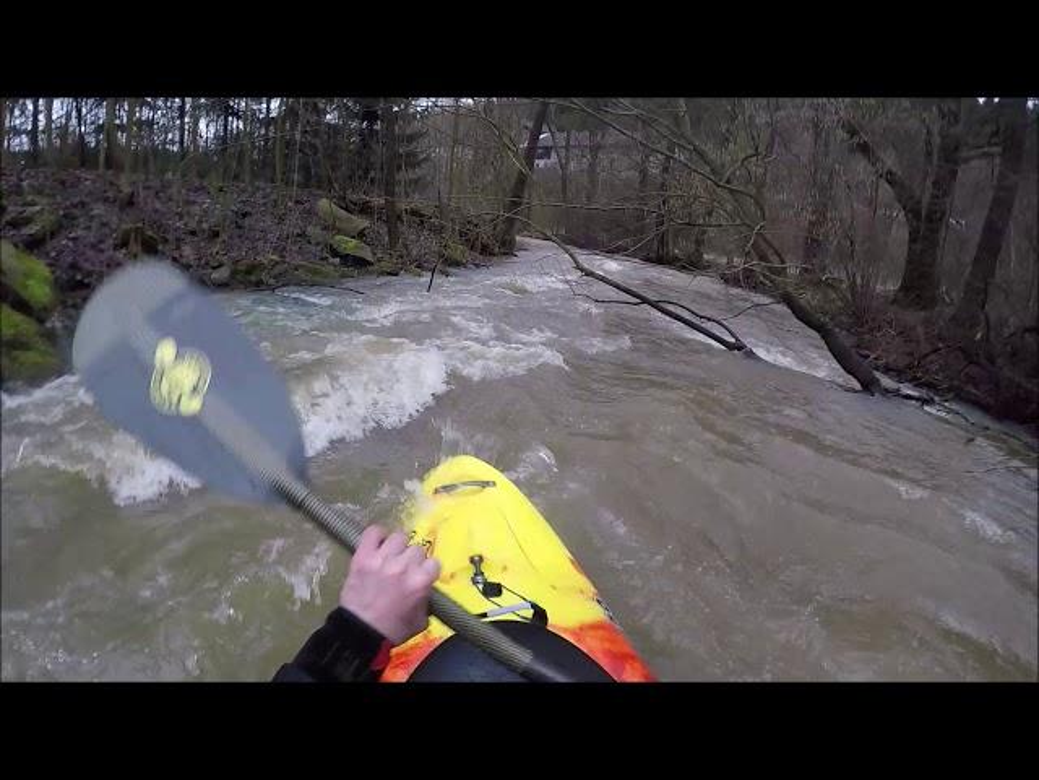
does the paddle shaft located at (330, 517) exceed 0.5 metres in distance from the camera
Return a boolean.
True
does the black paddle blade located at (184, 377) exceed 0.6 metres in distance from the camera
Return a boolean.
True
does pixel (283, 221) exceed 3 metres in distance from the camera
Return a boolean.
False
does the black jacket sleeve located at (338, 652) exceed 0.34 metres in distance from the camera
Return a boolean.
True
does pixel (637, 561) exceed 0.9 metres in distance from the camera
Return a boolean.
True
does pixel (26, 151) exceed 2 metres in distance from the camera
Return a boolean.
False
